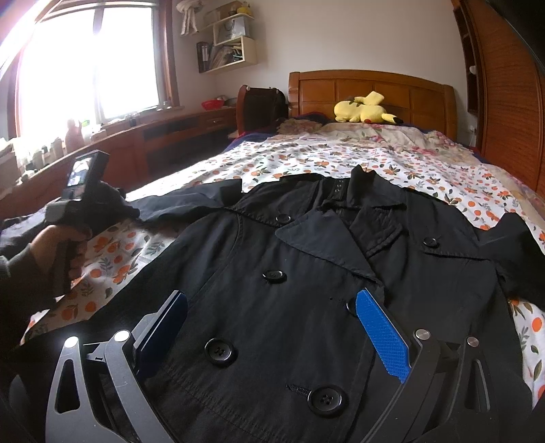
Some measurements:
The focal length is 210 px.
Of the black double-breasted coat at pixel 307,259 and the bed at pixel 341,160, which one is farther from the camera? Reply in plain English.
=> The bed is the more distant one.
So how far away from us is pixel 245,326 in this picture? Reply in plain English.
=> About 0.171 m from the camera.
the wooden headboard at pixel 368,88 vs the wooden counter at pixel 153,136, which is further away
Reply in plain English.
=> The wooden headboard is the farther one.
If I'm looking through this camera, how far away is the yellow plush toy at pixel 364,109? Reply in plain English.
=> Estimated at 1.237 m.
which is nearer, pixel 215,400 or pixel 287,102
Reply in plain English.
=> Pixel 215,400 is the nearer one.
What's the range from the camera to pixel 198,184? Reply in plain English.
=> Roughly 0.520 m from the viewpoint.
